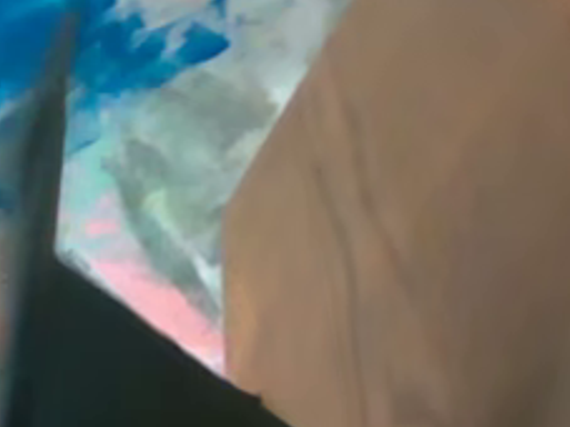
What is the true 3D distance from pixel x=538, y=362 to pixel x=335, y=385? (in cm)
20 centimeters
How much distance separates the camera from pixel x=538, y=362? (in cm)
Estimated at 42 centimeters.
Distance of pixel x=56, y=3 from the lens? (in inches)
35 inches.
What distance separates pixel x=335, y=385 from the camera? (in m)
About 0.60 meters from the camera.
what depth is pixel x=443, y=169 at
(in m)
It's roughly 0.57 meters from the lens.
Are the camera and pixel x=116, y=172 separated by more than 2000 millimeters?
Nope.
